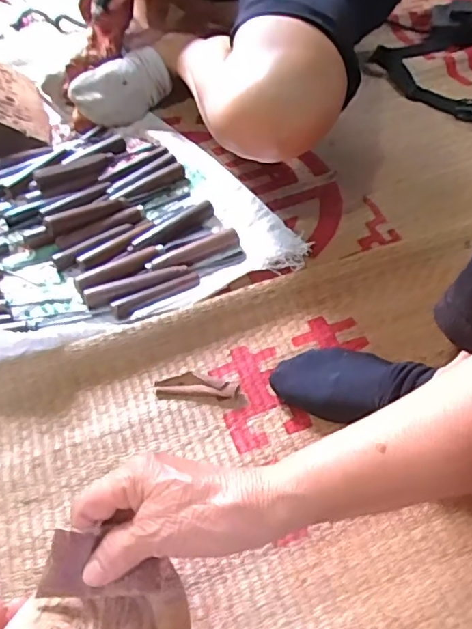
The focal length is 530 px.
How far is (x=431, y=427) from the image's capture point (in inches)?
11.04

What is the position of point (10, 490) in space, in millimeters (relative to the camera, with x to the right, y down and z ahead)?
(-198, 154, 453)

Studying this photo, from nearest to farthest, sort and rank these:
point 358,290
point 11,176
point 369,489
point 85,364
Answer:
point 369,489 < point 85,364 < point 358,290 < point 11,176

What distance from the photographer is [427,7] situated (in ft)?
3.23

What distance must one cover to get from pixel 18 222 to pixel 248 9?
0.36m

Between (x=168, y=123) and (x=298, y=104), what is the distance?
1.134 feet

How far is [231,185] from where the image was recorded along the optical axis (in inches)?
27.17

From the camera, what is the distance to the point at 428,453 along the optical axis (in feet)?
0.92

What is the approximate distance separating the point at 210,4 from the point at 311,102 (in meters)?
0.54

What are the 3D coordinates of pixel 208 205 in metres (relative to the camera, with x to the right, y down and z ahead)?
(-0.034, -0.134, 0.653)

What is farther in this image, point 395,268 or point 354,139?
point 354,139

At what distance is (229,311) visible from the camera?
55.5 centimetres

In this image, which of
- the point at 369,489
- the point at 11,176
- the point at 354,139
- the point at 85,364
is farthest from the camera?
the point at 354,139

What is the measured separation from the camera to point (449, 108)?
2.578ft

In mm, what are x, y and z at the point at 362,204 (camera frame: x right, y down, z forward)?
(157, -137, 676)

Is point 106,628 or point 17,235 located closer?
point 106,628

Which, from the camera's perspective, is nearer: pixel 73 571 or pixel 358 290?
pixel 73 571

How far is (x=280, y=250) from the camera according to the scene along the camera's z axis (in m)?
0.61

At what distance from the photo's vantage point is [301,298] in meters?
0.57

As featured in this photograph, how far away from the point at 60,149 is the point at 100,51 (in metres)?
0.15

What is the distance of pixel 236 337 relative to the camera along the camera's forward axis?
555mm

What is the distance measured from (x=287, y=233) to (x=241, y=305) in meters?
0.13

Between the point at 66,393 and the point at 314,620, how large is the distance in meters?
0.29
